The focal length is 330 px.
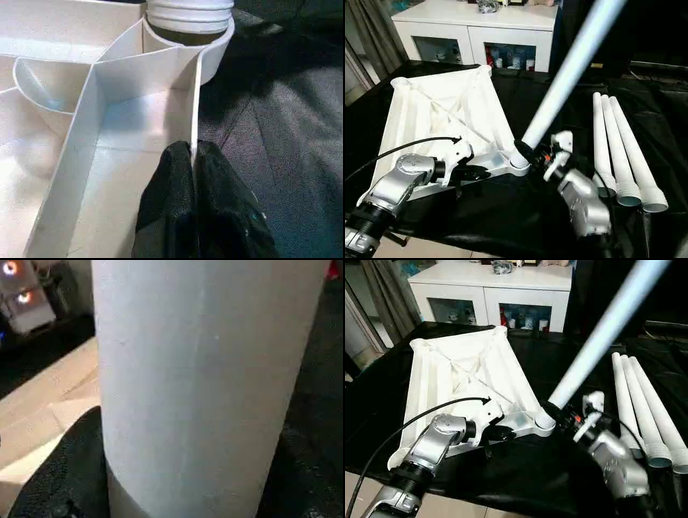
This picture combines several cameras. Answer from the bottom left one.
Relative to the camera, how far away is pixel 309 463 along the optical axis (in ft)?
0.228

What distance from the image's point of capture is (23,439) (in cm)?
38.8

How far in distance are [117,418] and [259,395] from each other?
26 mm

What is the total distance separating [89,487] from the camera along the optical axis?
65 millimetres

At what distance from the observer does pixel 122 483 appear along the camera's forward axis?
6.8 centimetres

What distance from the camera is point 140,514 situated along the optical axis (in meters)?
0.068

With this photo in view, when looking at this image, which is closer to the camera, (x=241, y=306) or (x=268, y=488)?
(x=241, y=306)

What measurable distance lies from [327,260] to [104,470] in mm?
58

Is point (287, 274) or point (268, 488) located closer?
point (287, 274)

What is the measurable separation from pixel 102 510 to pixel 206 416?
3.3 cm

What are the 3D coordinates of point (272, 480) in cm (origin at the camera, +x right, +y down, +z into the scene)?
(2.3, 2.1, 7.4)

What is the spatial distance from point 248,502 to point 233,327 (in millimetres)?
39

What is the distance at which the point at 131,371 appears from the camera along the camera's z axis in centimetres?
5.6

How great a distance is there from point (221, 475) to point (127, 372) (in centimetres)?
2.6

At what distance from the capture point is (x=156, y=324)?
0.050m

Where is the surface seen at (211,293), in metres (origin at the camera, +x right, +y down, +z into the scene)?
(0.006, -0.013, 0.047)

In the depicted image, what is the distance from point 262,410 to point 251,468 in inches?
0.53

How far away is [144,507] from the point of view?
0.067 m

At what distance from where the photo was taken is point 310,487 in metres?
0.064

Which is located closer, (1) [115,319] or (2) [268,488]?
(1) [115,319]

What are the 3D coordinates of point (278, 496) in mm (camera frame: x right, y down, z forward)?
(23, 23, 71)
